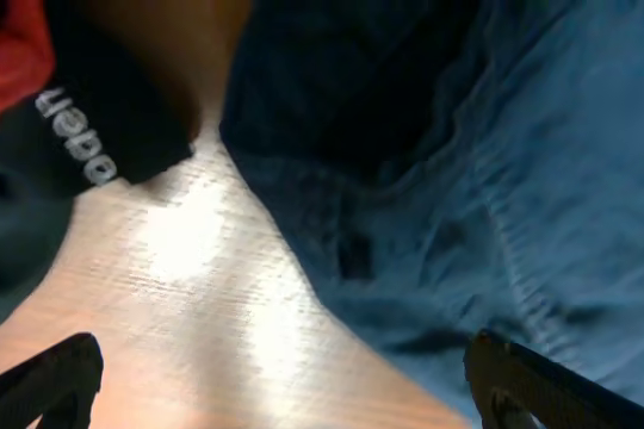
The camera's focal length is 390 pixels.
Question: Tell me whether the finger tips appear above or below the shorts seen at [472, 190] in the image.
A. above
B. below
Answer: B

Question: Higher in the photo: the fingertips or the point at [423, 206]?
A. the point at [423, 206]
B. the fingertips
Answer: A

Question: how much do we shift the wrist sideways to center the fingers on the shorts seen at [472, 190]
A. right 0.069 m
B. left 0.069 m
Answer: A

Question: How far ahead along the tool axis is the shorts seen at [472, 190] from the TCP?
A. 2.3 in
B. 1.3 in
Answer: A

